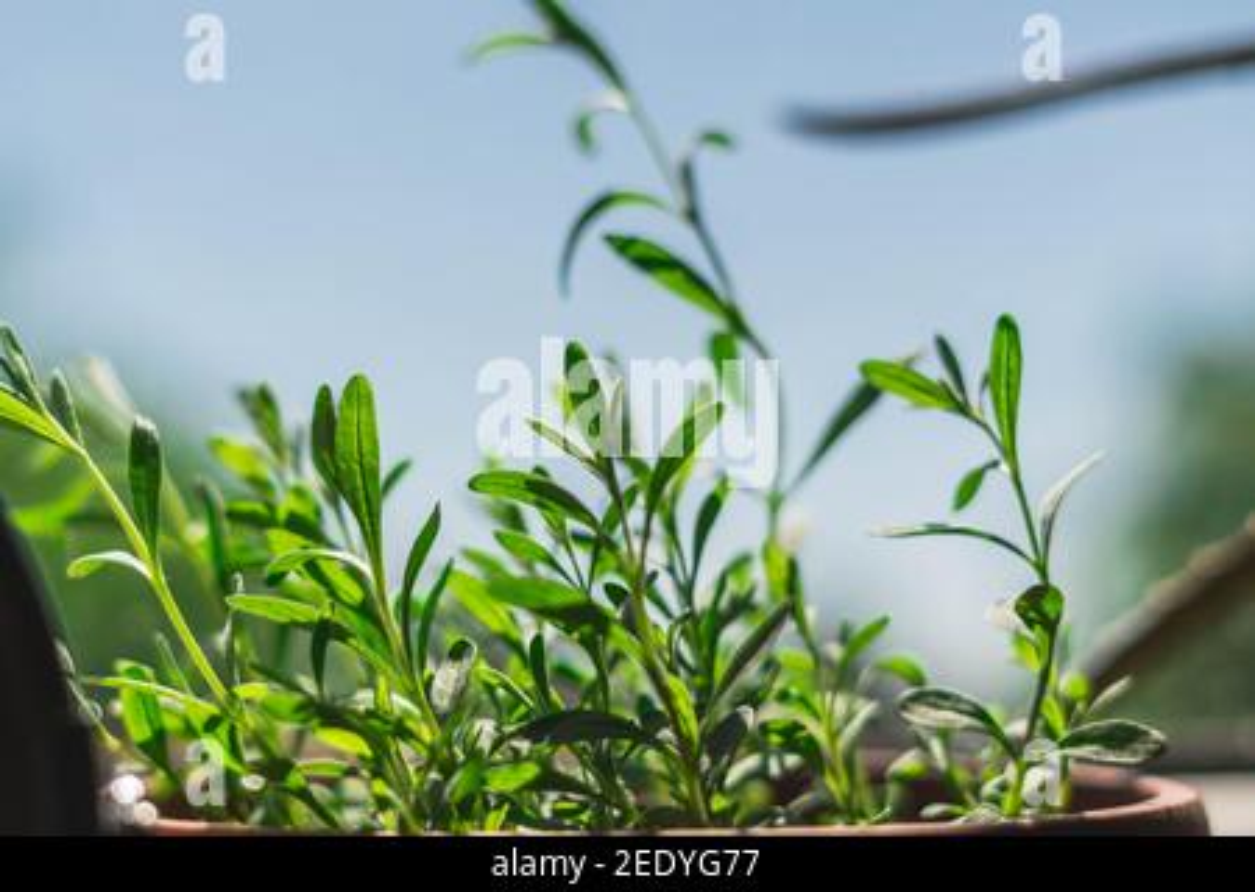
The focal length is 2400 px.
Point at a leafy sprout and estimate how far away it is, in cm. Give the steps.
Position in the image: (1030, 606)
Edges: (941, 338), (1047, 806)
Span in the image = √((1047 − 941)² + (806 − 338)²) = 480 px
Physical span ≈ 9.2 cm
Distance from the camera = focal length × physical span / span in the image = 2400 × 9.2 / 480 = 46.0 cm
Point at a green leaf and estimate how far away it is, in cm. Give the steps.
Position in the image: (361, 461)
Edges: (352, 380), (375, 564)
Span in the image = √((375 − 352)² + (564 − 380)²) = 185 px
Physical span ≈ 3.4 cm
Distance from the camera = focal length × physical span / span in the image = 2400 × 3.4 / 185 = 44.1 cm
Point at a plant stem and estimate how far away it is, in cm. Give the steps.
Position in the image: (157, 581)
Edges: (82, 447), (227, 706)
Span in the image = √((227 − 82)² + (706 − 447)²) = 297 px
Physical span ≈ 5.6 cm
Distance from the camera = focal length × physical span / span in the image = 2400 × 5.6 / 297 = 45.3 cm
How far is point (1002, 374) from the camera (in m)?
0.468
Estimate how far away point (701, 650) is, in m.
0.467
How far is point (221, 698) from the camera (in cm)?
45.1
